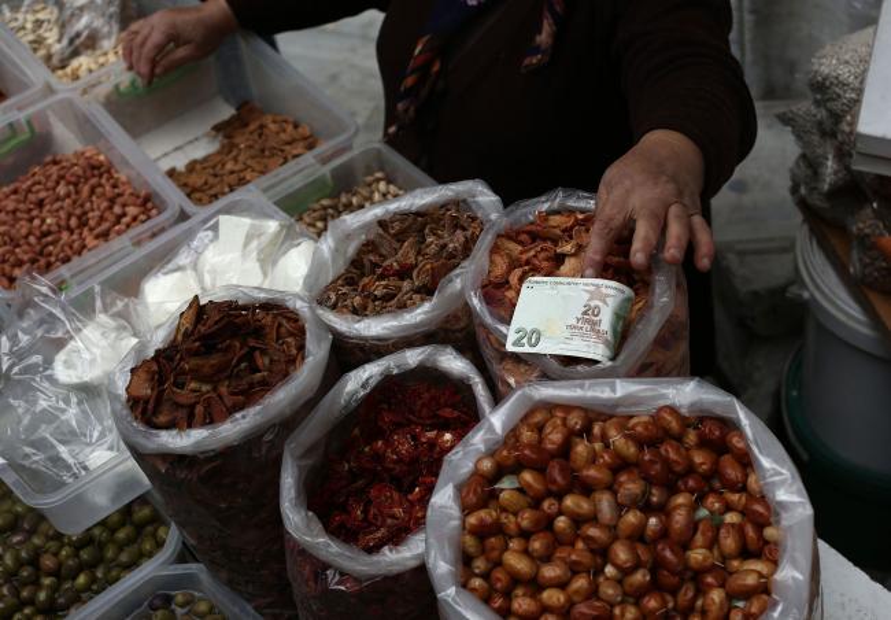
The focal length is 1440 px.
the plastic storage bin at (218, 99) rearward offset from the bag of dried fruit at (225, 424) (metres): 0.7
farther from viewpoint the surface at (830, 61) vs the surface at (757, 77): surface at (757, 77)
the surface at (420, 283) distance from viewpoint (metres): 1.1
range the bag of dried fruit at (225, 424) to the plastic storage bin at (218, 99) (metres): 0.8
depth reading for the surface at (509, 276) (metres): 1.1
